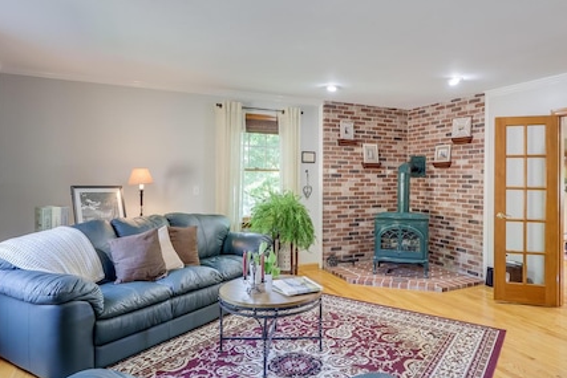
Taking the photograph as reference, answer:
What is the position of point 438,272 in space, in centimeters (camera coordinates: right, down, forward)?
(205, 110, 501)

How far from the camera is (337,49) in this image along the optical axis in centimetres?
315

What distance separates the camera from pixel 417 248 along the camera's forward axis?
5.00 m

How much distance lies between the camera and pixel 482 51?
3021 millimetres

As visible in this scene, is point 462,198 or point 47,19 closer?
point 47,19

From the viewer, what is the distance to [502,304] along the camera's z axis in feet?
12.9

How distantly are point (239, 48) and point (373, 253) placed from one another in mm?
3630

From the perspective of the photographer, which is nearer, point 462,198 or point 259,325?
point 259,325

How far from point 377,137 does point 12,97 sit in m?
4.44

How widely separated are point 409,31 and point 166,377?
9.28ft

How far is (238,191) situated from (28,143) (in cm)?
224

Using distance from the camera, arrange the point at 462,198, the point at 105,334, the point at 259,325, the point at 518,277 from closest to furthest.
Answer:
the point at 105,334 → the point at 259,325 → the point at 518,277 → the point at 462,198

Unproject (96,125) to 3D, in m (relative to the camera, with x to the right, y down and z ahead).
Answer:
(-2.05, -0.71, 4.47)

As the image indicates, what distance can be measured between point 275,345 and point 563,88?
371cm

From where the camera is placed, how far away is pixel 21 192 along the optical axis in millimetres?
4232

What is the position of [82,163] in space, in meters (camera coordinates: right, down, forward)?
(-2.17, -0.28, 4.44)

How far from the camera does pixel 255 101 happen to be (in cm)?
510

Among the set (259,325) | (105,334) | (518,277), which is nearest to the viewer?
(105,334)

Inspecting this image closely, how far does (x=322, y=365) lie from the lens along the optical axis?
2.69 m

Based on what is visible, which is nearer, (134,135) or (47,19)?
(47,19)

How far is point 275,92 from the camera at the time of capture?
4.89 metres

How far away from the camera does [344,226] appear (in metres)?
5.59

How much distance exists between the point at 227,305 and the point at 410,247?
10.4 ft
